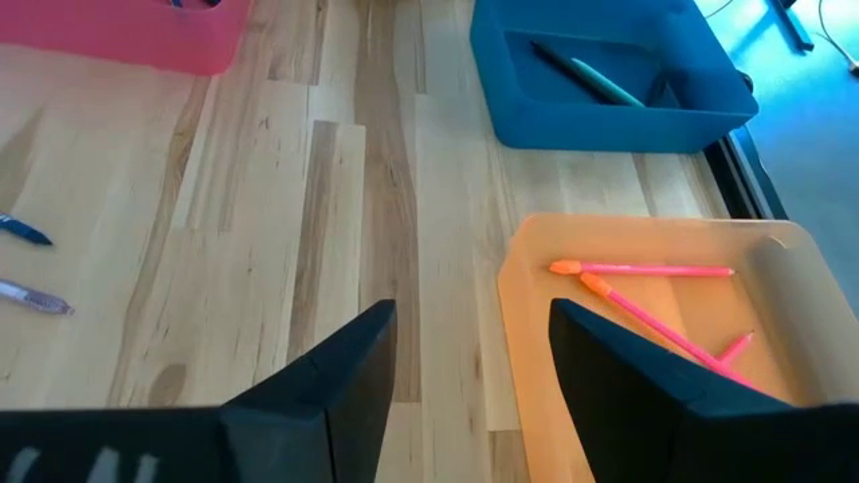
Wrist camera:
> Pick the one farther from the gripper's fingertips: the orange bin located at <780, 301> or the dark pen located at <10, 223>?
orange bin
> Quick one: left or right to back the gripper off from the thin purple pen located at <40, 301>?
right
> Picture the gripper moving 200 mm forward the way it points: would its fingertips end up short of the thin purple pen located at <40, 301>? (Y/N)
N
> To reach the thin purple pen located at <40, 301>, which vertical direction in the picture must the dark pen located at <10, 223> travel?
down
